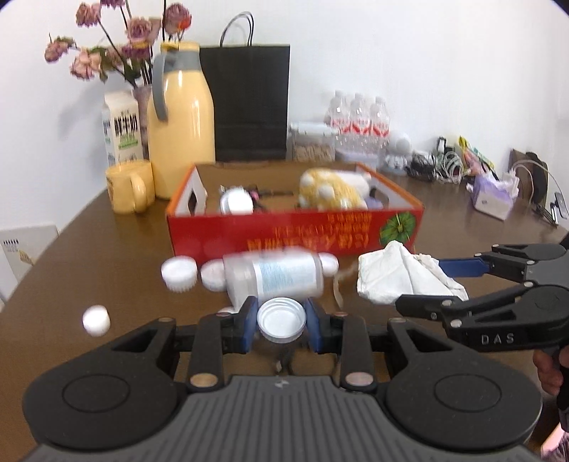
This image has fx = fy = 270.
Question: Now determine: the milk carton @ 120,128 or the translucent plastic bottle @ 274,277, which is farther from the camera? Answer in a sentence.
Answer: Out of the milk carton @ 120,128 and the translucent plastic bottle @ 274,277, the one further from the camera is the milk carton.

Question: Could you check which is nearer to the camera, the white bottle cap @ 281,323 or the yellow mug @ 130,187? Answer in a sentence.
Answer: Of the white bottle cap @ 281,323 and the yellow mug @ 130,187, the lower depth value goes to the white bottle cap.

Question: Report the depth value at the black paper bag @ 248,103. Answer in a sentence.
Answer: Relative to the camera, the black paper bag @ 248,103 sits at a depth of 55.6 cm.

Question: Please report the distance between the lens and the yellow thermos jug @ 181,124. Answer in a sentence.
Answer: The yellow thermos jug @ 181,124 is at a depth of 42.5 cm.

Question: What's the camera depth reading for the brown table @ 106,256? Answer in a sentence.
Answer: The range from the camera to the brown table @ 106,256 is 31.4 cm.

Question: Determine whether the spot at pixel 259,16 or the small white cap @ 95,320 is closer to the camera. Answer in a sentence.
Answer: Looking at the spot at pixel 259,16 and the small white cap @ 95,320, the camera sits closer to the small white cap @ 95,320.

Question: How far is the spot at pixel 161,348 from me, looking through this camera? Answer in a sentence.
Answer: The depth of the spot at pixel 161,348 is 7.4 cm.

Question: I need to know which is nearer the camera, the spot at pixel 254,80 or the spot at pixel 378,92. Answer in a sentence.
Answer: Of the spot at pixel 254,80 and the spot at pixel 378,92, the shallower in depth is the spot at pixel 254,80.

